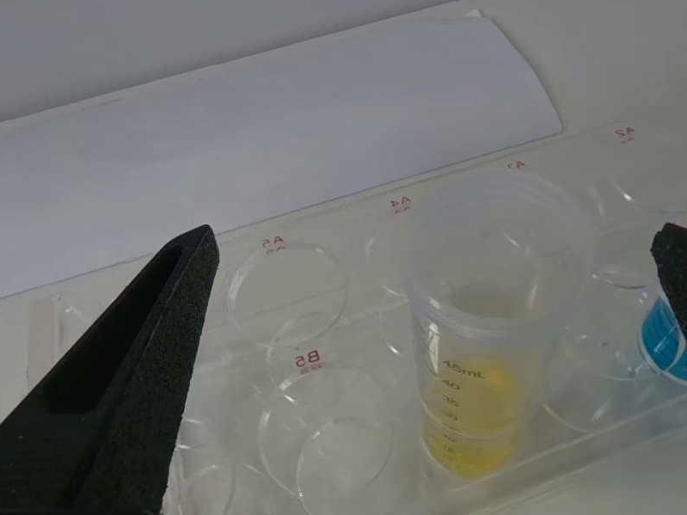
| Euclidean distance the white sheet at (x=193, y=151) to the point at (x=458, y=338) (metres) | 0.217 |
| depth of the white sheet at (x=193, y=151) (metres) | 0.275 |
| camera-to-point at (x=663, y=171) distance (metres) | 0.239 |
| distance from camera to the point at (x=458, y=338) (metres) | 0.088 |
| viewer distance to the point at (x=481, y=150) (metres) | 0.256 |
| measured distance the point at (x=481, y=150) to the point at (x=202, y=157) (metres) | 0.133 |
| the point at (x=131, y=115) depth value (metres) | 0.293 |
